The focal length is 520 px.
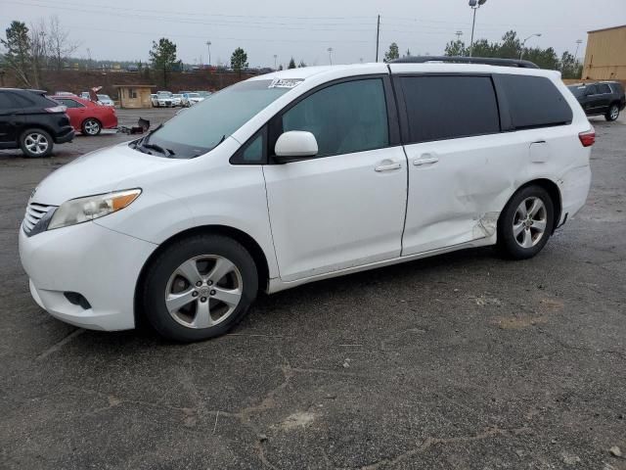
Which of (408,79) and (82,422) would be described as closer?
(82,422)

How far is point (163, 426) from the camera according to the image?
8.41 ft

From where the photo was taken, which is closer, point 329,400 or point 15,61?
point 329,400

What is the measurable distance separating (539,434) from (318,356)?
4.25 feet

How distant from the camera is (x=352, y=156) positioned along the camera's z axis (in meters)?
3.72

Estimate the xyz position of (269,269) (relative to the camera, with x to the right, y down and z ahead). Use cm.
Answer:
(-30, 24, 353)

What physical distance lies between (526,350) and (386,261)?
1.20 m

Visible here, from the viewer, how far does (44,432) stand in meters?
2.51

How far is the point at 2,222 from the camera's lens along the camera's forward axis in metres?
6.34

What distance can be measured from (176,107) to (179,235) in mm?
49155

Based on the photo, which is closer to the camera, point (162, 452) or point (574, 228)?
point (162, 452)

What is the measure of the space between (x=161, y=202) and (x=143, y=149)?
928 millimetres

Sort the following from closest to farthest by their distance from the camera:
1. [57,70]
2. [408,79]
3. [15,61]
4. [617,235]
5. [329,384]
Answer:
[329,384] → [408,79] → [617,235] → [15,61] → [57,70]

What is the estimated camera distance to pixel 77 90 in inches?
2689

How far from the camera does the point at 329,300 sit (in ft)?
13.3

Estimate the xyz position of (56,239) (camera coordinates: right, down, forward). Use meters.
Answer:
(-1.48, 0.03, 2.99)

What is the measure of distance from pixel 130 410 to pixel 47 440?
393mm

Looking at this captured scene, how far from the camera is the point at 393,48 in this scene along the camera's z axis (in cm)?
7050

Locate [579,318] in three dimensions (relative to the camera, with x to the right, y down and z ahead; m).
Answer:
(1.93, 0.60, 3.74)

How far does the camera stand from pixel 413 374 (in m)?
3.01

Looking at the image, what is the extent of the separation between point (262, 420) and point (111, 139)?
636 inches

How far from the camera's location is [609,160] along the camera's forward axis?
12.3 metres

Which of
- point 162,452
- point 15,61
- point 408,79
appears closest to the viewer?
point 162,452
